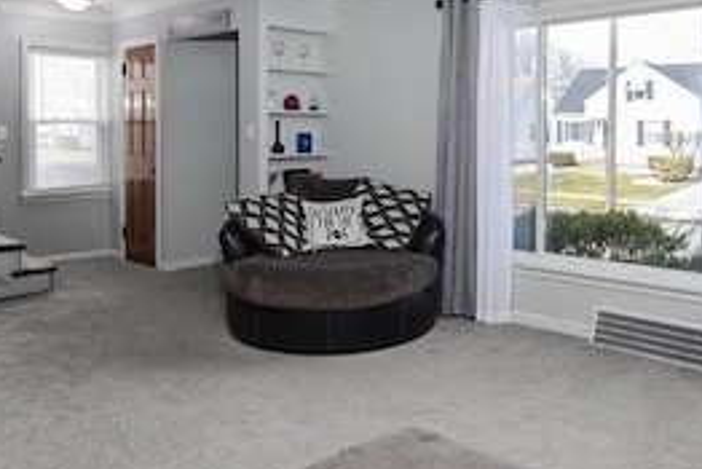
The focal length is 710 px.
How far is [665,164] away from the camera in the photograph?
162 inches

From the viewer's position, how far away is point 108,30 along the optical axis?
7.07m

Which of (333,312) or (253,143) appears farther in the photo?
(253,143)

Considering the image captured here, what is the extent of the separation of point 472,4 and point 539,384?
249 centimetres

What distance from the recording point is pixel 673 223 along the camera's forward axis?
4114 millimetres

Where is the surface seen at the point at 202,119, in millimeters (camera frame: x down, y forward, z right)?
(-1135, 6805, -1380)

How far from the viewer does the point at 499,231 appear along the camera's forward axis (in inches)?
186

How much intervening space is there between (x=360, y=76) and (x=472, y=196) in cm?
157

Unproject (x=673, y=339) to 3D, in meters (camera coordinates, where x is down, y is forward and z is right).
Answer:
(0.56, 3.97, 1.82)

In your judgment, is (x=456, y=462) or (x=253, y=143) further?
(x=253, y=143)

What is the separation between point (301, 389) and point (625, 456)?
5.18 ft

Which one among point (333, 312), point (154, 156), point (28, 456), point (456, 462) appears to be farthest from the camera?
point (154, 156)

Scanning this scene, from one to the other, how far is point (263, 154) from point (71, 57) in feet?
8.55

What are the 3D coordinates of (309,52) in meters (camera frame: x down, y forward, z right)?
(-1.55, 5.84, -0.33)

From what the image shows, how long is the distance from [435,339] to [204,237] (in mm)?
3145

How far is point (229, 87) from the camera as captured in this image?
7.02m

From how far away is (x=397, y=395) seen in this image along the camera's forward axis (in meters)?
3.63

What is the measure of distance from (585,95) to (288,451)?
2850 millimetres

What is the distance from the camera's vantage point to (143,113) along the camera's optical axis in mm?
6756

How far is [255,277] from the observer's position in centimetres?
435

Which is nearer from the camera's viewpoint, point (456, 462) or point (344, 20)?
point (456, 462)

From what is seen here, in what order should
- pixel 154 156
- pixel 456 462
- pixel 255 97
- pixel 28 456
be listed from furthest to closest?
1. pixel 154 156
2. pixel 255 97
3. pixel 28 456
4. pixel 456 462

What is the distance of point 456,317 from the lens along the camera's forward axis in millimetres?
5012
